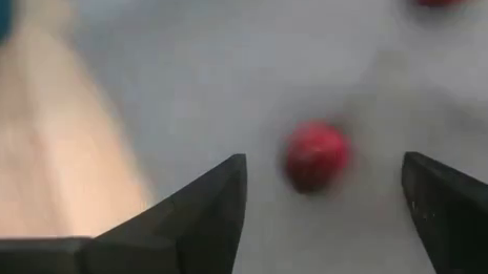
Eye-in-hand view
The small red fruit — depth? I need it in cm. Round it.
Around 11 cm
